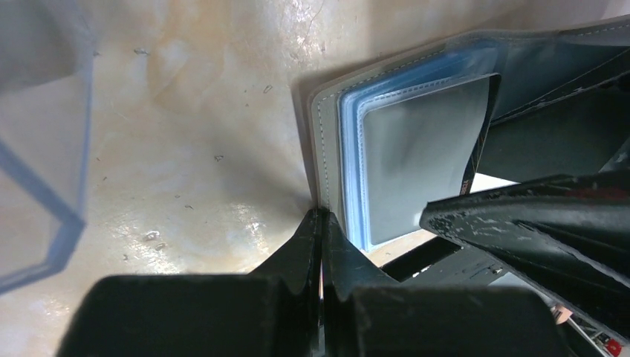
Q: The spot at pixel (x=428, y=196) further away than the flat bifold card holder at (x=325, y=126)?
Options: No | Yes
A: Yes
